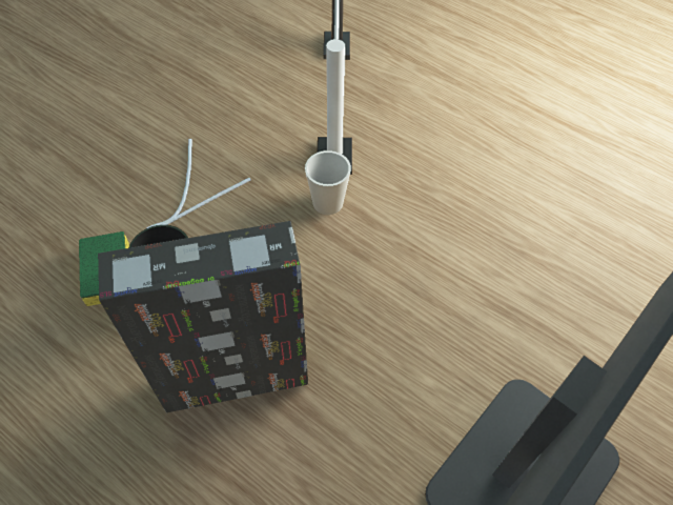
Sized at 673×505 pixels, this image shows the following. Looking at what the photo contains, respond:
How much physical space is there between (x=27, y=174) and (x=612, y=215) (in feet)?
3.160

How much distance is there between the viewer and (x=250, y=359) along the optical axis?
0.796 m

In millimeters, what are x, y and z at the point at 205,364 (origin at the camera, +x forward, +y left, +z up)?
(782, 155, -133)

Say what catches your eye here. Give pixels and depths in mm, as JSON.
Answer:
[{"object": "cup", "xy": [327, 173], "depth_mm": 1051}, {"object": "box", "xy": [210, 314], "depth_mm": 686}]

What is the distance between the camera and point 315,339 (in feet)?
3.083

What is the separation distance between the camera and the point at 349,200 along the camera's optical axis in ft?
3.532

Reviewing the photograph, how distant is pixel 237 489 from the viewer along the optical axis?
0.826 metres

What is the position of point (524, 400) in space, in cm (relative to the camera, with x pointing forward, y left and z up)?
(88.3, -25.1, -19.8)

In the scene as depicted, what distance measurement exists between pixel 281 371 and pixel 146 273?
0.897 feet

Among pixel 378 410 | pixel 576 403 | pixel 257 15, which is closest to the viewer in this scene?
pixel 576 403

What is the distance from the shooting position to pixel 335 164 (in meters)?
1.033

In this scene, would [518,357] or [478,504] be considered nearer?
[478,504]

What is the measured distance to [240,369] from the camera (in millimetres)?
815

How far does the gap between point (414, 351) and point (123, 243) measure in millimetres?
460

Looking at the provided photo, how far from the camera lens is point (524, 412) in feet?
2.865

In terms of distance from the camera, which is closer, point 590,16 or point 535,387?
point 535,387

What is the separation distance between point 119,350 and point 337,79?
0.497 meters

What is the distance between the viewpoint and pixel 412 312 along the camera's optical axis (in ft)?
3.164
